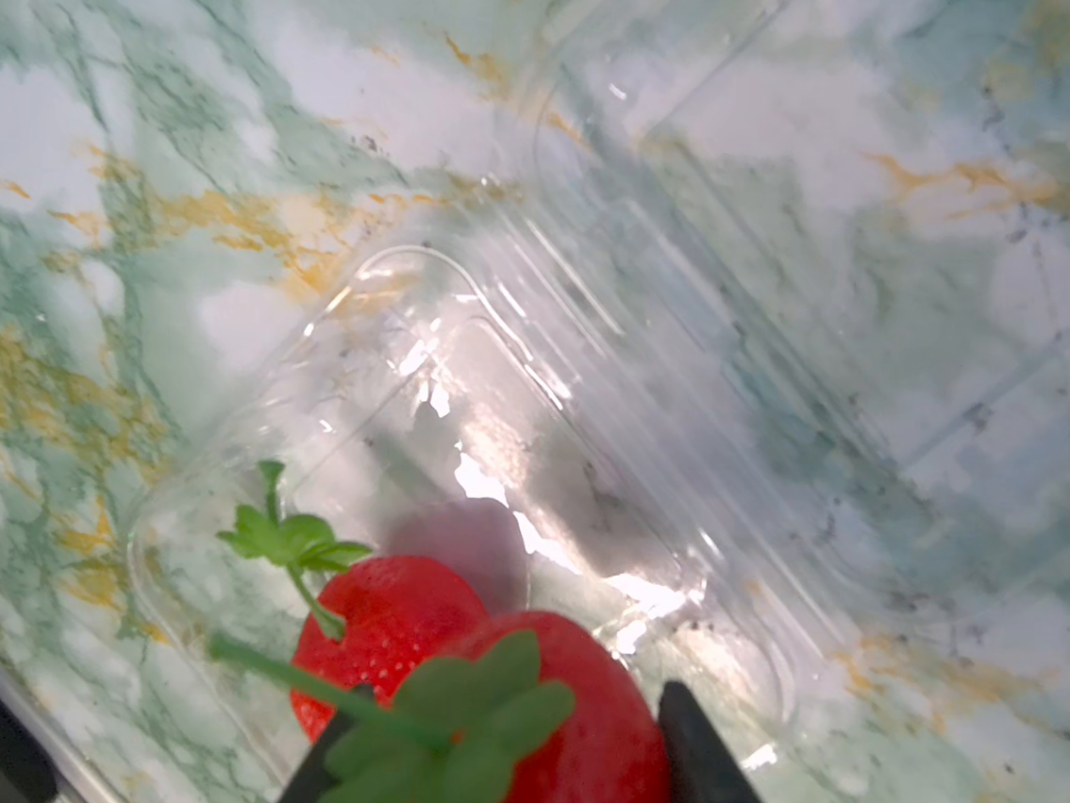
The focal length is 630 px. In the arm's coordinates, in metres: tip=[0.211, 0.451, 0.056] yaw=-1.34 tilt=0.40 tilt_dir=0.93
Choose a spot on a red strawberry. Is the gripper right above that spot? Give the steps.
Red strawberry: pixel (522, 777)
Going straight down, the gripper lands at: (500, 720)
Error right in the picture ≈ 0.010 m
Error up in the picture ≈ 0.014 m (as if seen from straight overhead; perspective puts the point's pixel below the landing spot)
Picture right, in the arm's axes = (cos(yaw), sin(yaw)) = (cos(-1.34), sin(-1.34)) = (0.229, -0.973)
Picture up, in the arm's axes = (-sin(yaw), cos(yaw)) = (0.973, 0.229)
Move = error right × picture right + error up × picture up = 0.010 × (0.229, -0.973) + 0.014 × (0.973, 0.229) = (0.016, -0.007) m
Target = tip + move = (0.211, 0.451) + (0.016, -0.007) = (0.227, 0.444) m
Distance to move = √(0.016² + (-0.007)²) = 0.017 m
Lined up (within 0.02 m)? 0.017 < 0.02, so yes
